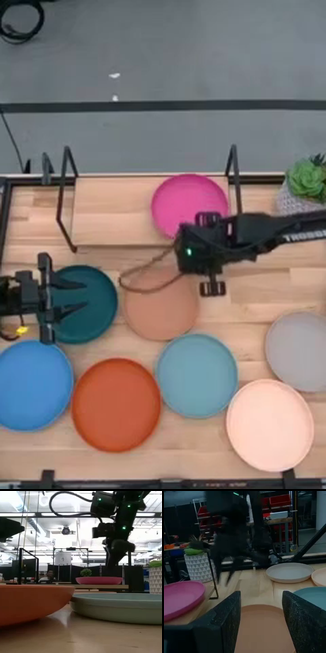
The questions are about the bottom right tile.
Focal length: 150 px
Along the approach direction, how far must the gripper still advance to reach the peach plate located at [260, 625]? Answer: about 178 mm
